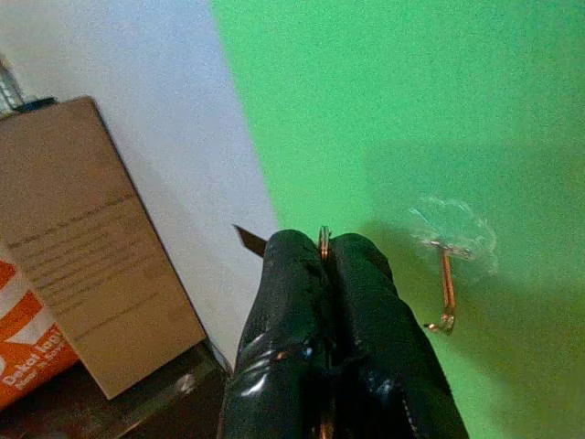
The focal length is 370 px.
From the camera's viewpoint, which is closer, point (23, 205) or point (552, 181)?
point (552, 181)

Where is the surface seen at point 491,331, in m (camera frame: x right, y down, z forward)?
(0.055, 0.032, 0.102)

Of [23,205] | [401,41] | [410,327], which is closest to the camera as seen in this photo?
[410,327]

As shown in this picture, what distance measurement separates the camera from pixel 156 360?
1.849 feet

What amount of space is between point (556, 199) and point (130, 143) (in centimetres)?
44.0

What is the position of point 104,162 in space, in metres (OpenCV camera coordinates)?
(-0.245, -0.071, 0.483)

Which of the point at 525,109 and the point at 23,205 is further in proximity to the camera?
the point at 23,205

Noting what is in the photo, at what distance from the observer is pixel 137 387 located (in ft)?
1.811

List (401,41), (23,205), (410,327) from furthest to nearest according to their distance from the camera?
(23,205), (401,41), (410,327)

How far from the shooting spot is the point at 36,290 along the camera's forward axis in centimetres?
46.6

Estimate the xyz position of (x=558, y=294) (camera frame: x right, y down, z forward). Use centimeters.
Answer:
(6.1, 1.8, 8.3)

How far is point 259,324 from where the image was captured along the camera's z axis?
63 millimetres

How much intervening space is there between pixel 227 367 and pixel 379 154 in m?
0.533

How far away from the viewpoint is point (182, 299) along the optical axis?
569 millimetres

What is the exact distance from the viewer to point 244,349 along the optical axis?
0.203 feet

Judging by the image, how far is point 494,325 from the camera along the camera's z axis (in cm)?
10.0

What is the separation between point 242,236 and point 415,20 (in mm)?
205

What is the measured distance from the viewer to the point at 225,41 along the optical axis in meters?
0.170

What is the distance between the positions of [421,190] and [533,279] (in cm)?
3.4

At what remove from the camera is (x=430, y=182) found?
97 mm

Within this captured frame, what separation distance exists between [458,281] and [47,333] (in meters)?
0.671
